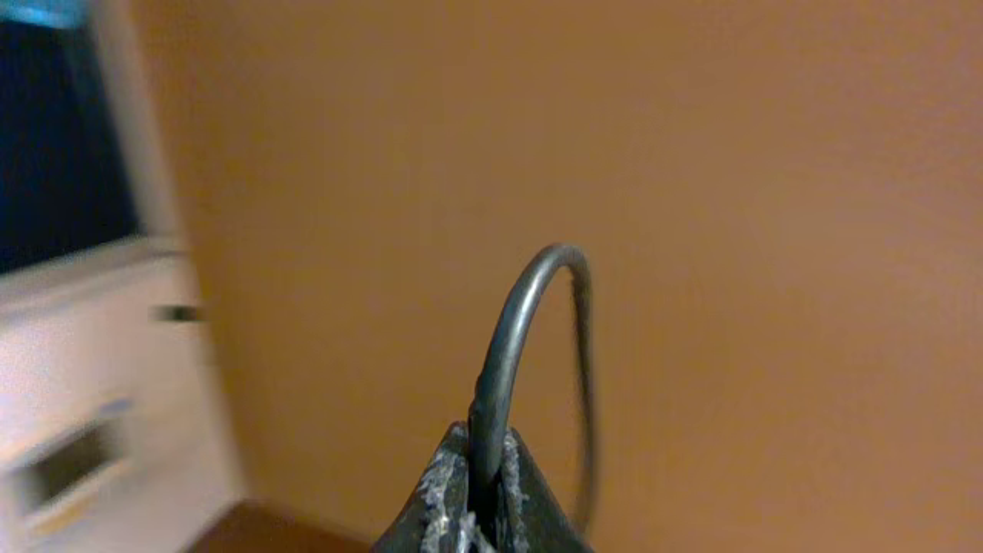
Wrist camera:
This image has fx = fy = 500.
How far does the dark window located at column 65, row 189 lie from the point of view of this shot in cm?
around 52.0 centimetres
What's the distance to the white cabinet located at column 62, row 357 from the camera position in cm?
around 49.6 centimetres
